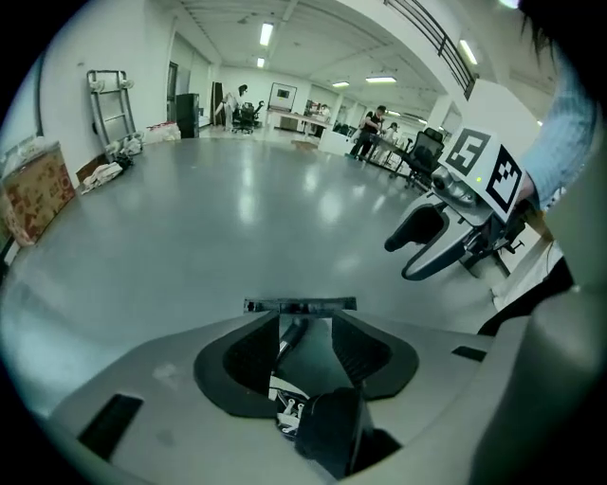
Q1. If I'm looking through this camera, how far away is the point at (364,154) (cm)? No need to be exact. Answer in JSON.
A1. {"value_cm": 303}

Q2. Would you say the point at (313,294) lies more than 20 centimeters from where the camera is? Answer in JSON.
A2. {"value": true}

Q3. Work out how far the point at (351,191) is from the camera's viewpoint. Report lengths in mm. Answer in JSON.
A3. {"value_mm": 1078}

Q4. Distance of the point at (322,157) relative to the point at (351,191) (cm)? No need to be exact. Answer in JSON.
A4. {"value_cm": 101}

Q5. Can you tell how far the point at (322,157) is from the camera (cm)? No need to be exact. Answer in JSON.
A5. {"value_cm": 176}

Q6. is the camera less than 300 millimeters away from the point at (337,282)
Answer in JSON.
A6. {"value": false}

